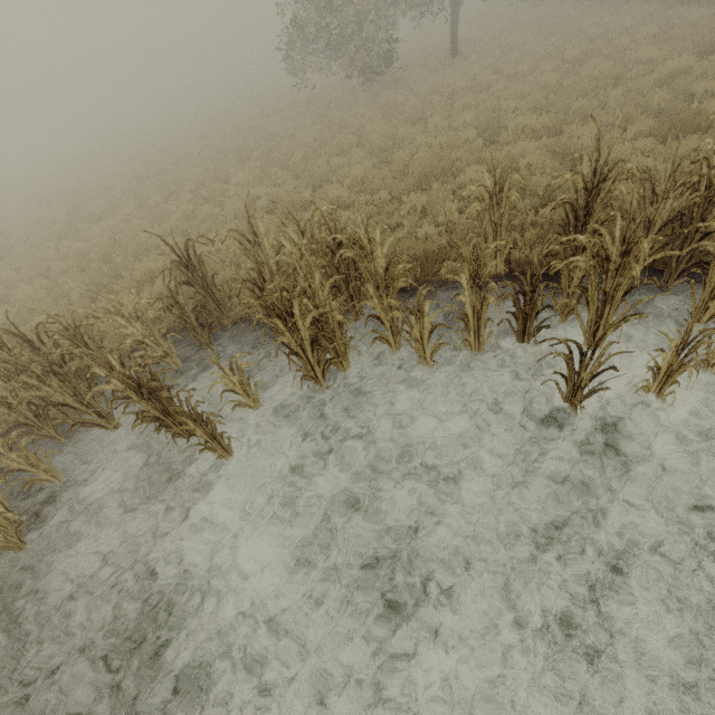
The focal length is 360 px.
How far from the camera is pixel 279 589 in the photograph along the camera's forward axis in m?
3.60

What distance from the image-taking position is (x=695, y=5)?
13297 mm

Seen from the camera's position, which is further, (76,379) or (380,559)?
(76,379)

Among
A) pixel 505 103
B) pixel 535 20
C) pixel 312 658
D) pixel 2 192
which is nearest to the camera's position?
pixel 312 658

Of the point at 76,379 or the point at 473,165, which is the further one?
the point at 473,165

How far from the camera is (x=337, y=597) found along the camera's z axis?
3428 millimetres

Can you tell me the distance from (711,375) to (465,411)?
2610mm

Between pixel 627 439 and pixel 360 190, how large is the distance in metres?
8.37

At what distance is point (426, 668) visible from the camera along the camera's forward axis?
295 centimetres

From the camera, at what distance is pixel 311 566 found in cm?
367

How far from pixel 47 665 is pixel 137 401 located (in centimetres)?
270

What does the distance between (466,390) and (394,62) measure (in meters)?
19.0

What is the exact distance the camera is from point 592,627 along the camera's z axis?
287 centimetres

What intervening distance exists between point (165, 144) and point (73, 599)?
26.2 metres

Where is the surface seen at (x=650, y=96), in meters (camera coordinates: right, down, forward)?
(6.47, -5.75, 7.89)

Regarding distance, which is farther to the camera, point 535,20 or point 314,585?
point 535,20

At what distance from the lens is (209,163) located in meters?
15.0

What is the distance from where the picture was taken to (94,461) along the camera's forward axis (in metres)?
5.35

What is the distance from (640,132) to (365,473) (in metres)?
8.87

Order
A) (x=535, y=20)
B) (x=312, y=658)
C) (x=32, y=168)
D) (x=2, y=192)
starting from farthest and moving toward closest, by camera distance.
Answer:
(x=32, y=168)
(x=2, y=192)
(x=535, y=20)
(x=312, y=658)

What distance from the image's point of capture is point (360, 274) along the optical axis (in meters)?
5.21

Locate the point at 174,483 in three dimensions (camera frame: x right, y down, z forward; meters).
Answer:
(-2.43, 1.67, 4.76)

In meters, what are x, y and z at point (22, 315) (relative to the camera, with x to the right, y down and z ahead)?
(-7.98, -1.00, 8.53)
